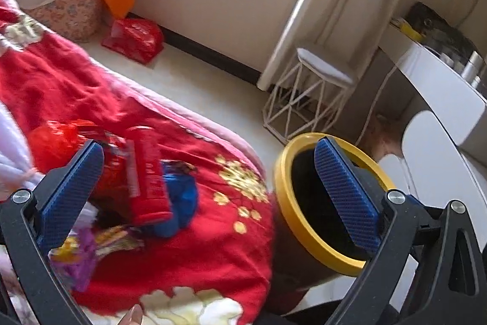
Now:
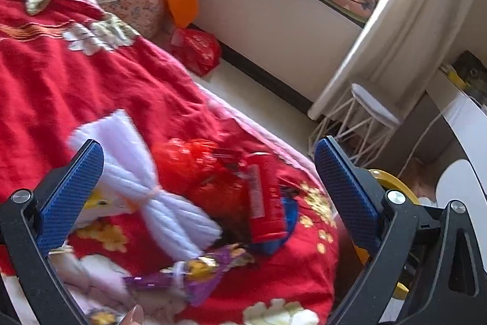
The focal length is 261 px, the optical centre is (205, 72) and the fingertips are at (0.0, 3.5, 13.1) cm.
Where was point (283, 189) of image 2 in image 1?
[168, 164]
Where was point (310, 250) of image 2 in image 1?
[223, 231]
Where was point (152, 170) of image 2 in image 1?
[27, 153]
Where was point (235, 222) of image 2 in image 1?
[118, 202]
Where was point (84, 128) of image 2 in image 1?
out of view
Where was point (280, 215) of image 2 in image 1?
[159, 193]
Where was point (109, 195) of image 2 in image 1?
out of view
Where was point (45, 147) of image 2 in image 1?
out of view
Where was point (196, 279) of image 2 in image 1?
[64, 261]
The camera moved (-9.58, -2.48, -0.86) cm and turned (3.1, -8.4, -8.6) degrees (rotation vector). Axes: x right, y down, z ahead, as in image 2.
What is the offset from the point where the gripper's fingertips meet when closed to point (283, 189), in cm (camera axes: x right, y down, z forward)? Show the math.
Same point in image 1: (168, 164)
Lens distortion: too large to triangulate
Depth: about 25.5 cm
Right of the camera: about 8.5 cm
Down from the camera: about 12.7 cm
From the fingertips = (right, down, depth) - fingertips = (8.5, 12.7, 25.5) - (0.0, 3.5, 13.1) = (8.5, 9.2, 12.4) cm
If I closed now, would that point be between the fingertips? no
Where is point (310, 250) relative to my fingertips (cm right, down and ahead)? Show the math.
Same point in image 1: (223, 231)
Lens distortion: too large to triangulate
Depth: about 23.2 cm
Right of the camera: about 12.2 cm
Down from the camera: about 20.7 cm
From the fingertips = (right, down, depth) - fingertips = (12.2, 20.7, 23.2) - (0.0, 3.5, 13.1) = (12.2, 17.2, 10.1) cm
If I closed now, would that point be between the fingertips? no
